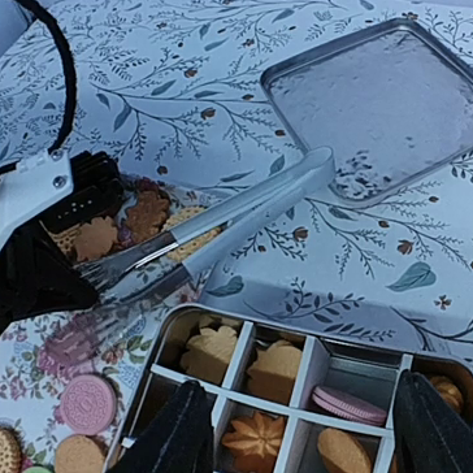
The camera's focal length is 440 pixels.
how far is the square metal tray at pixel [382, 95] away from the gripper tips
1. 16.3 cm
2. 7.9 cm
3. 33.8 cm
4. 70.1 cm

3.

